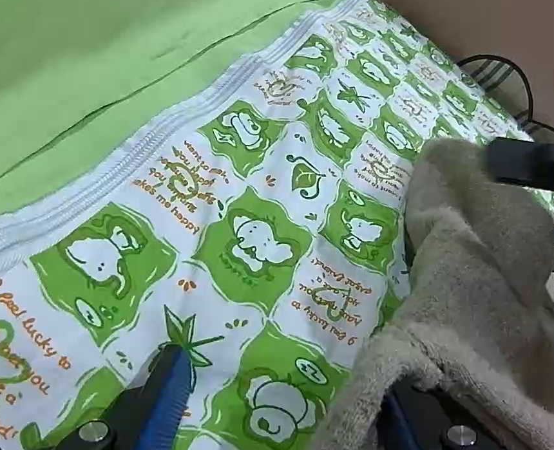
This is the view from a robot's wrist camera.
(1) How far off is the surface at (373, 217) from the green cartoon-print bedsheet at (234, 234)?
A. 8 cm B. 2 cm C. 4 cm
Solution: A
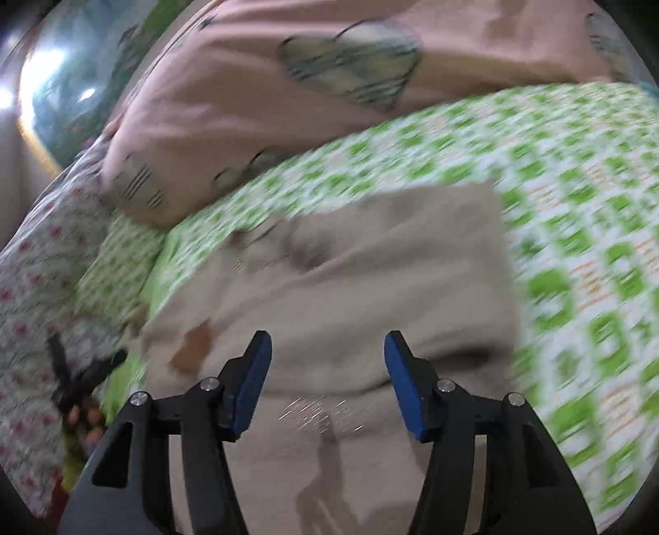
(2) How far off is the surface at (421, 349) from the pink pillow at (255, 103)?
A. 305 cm B. 81 cm C. 157 cm D. 41 cm
Solution: D
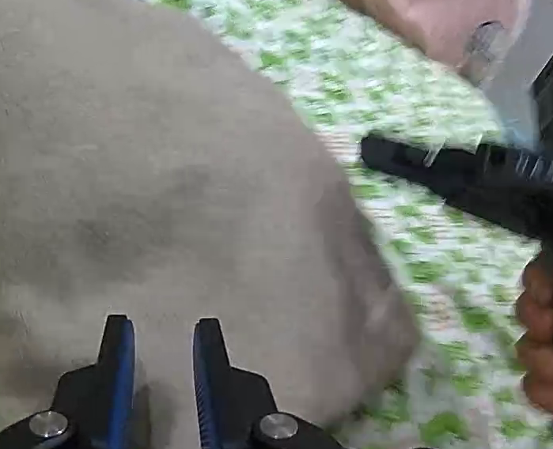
(3) How far off is the surface at (42, 379) from the cloth at (108, 166)?
A. 8 cm B. 18 cm C. 84 cm D. 39 cm
Solution: A
